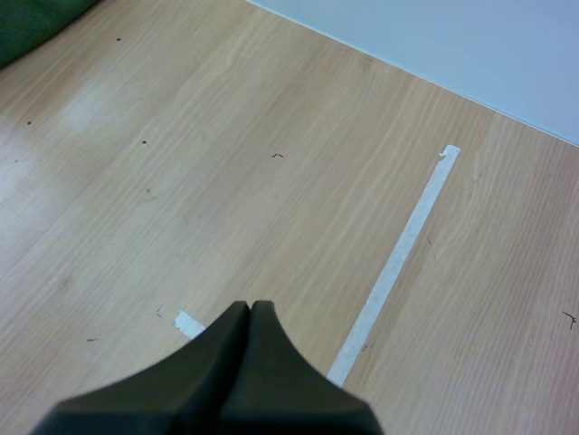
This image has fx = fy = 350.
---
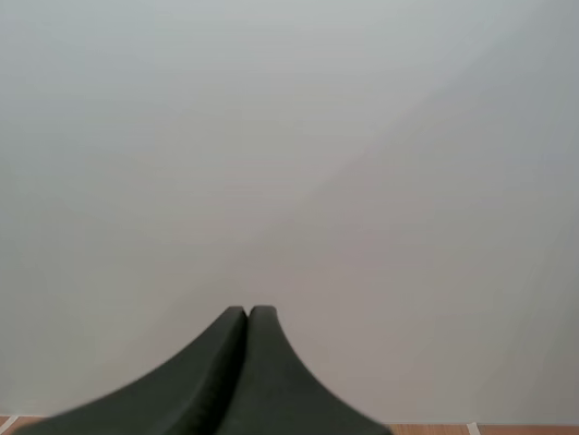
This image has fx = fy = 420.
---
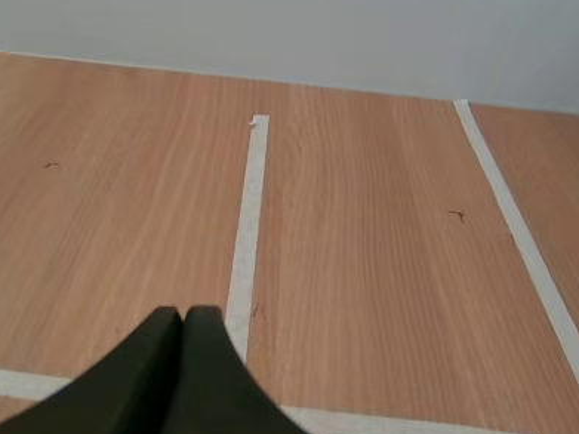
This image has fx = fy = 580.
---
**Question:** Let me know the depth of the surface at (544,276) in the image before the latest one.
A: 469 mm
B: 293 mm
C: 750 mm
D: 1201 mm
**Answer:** A

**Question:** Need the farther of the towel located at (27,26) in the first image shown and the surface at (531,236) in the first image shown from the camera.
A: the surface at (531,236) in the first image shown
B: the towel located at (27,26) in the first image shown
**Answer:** B

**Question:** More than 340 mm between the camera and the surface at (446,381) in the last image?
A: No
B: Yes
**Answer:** A

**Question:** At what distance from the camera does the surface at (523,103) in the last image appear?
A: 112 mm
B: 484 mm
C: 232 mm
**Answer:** B

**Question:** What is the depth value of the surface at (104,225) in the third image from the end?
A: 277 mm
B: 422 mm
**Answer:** A

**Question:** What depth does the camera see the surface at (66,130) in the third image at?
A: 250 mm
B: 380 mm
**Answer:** B

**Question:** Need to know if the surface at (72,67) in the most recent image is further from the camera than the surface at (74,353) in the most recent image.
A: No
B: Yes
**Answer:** B

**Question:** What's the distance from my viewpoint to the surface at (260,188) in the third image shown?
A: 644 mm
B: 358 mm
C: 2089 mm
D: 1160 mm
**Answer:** B

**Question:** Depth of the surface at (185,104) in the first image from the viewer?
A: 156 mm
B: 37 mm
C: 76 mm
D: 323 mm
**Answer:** D

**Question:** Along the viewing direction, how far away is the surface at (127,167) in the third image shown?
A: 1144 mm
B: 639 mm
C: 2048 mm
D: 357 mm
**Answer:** D

